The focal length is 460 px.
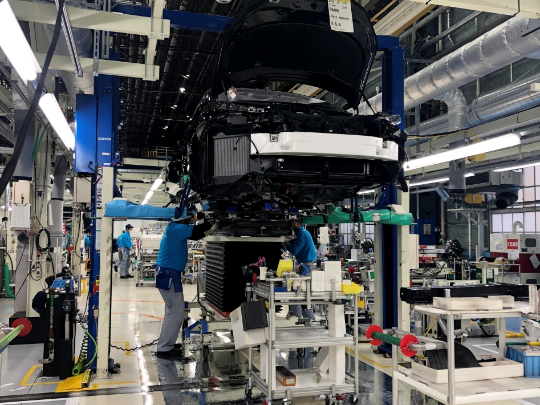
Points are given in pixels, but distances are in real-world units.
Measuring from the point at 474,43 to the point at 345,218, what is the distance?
8.77 ft

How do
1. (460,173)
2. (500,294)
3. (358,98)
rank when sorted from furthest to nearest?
(460,173) → (358,98) → (500,294)

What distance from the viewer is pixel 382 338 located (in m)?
2.88

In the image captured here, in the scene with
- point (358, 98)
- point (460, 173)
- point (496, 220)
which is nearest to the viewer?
point (358, 98)

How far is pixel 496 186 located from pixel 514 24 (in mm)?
7460

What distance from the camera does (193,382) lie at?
4.40 m

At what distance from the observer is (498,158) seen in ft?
36.4

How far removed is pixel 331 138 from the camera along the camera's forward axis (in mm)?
3301

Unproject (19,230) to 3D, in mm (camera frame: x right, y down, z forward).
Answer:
(-3592, 396, 6549)

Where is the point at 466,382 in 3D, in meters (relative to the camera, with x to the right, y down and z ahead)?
(1.27, 1.16, 2.93)

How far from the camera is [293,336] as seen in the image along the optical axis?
146 inches

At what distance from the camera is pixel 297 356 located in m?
5.55

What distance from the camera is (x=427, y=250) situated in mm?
10673

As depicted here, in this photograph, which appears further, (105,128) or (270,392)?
(105,128)

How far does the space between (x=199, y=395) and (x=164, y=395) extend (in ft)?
1.04

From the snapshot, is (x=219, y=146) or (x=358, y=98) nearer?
(x=219, y=146)

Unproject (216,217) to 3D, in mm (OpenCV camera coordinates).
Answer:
(-574, 158, 4935)

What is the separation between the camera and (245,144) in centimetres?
333

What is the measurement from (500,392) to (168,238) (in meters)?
3.89

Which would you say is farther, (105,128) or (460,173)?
(460,173)

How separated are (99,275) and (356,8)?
139 inches

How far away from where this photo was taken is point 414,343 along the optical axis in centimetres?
273

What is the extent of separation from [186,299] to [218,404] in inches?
256
